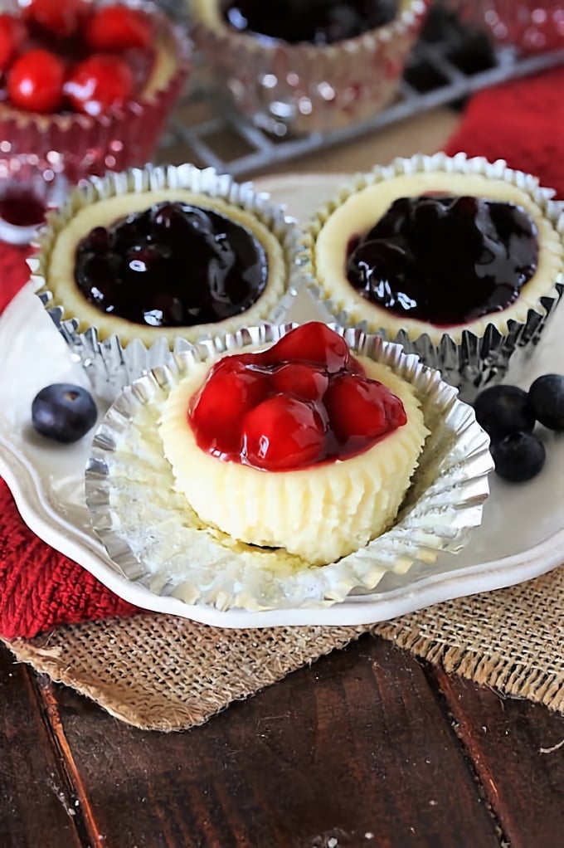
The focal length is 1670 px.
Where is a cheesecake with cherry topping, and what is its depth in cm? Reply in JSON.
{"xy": [294, 445], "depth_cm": 38.8}
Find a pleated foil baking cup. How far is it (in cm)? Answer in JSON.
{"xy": [259, 572], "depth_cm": 39.7}
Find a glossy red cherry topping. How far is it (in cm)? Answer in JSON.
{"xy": [293, 405], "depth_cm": 38.7}
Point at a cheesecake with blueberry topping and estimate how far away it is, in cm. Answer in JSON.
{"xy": [166, 257], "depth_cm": 44.3}
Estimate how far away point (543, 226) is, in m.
0.469
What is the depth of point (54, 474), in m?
0.436
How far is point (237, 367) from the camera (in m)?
0.399
